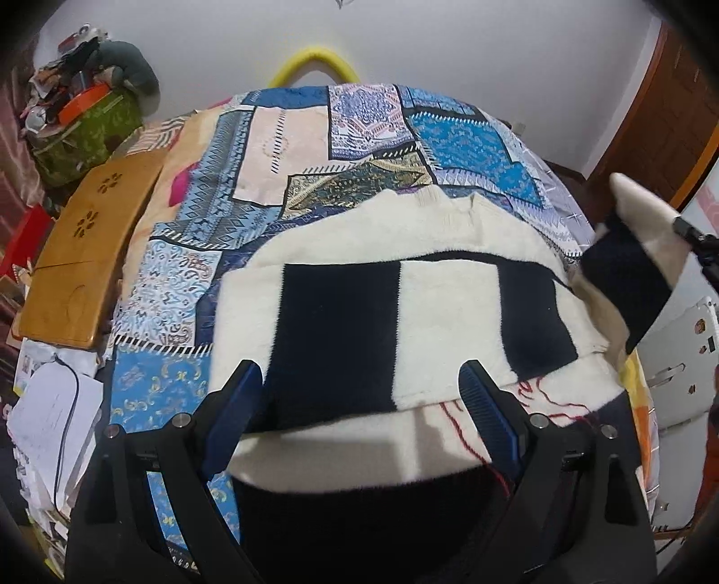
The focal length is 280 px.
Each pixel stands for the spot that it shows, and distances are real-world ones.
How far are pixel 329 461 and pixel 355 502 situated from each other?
0.032 meters

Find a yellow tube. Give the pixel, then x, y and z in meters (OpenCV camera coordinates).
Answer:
(314, 63), at (-0.222, -1.091, 0.988)

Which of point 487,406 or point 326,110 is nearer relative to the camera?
point 487,406

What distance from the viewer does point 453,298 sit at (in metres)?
0.232

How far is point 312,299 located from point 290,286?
0.96 inches

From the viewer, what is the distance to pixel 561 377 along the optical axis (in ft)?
0.654

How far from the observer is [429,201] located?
300mm

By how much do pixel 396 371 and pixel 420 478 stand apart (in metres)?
0.081

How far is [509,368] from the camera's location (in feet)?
0.642

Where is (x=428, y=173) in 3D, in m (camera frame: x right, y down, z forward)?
(0.104, -0.178, 0.388)

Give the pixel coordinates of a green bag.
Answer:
[89, 130]

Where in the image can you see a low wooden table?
(86, 251)

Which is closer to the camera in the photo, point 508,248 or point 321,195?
point 508,248

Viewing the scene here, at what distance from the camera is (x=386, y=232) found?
0.275 meters

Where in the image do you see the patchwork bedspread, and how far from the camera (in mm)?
[287,148], 476 mm

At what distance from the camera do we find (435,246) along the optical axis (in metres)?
0.266

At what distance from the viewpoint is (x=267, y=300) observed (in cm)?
23.0

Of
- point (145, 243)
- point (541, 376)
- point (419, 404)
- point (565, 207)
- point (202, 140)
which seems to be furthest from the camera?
point (565, 207)

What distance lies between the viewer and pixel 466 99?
4.001 feet

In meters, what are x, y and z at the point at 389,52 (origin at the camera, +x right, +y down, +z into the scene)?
(0.140, -1.163, 0.976)

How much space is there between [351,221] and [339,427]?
0.198 m
